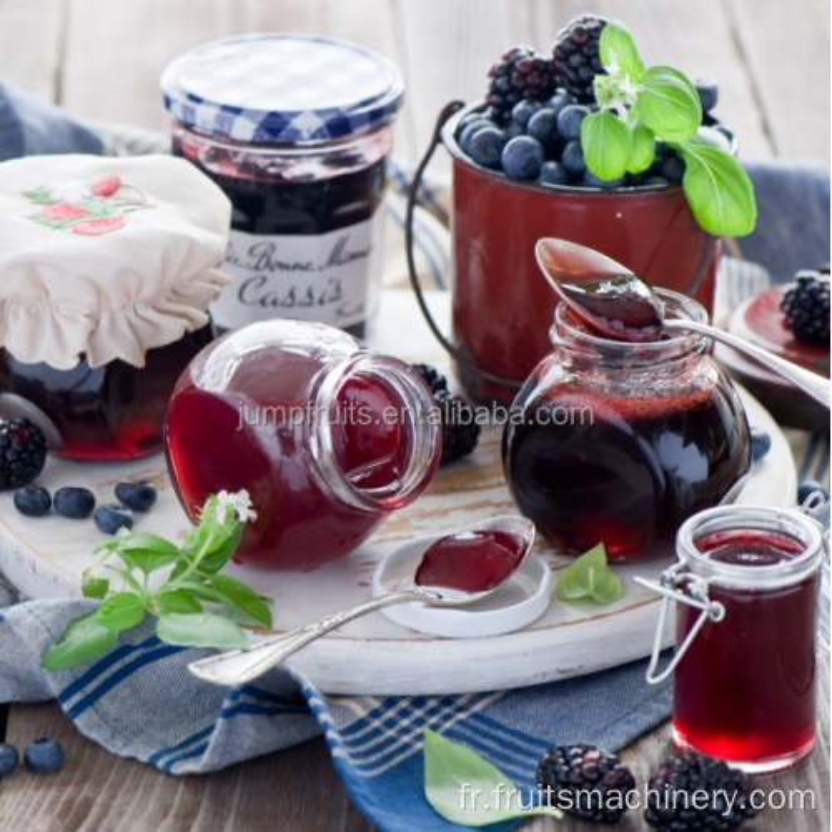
distance from the metal spoon seen at x=295, y=641 to the spot at pixel x=644, y=162 is roughly twenty-one centimetres
The range from the camera to the metal spoon seen at x=295, y=641 is sixty-four centimetres.
The range from the camera to the green leaf sprig seen at x=177, y=596 is sixty-seven centimetres.
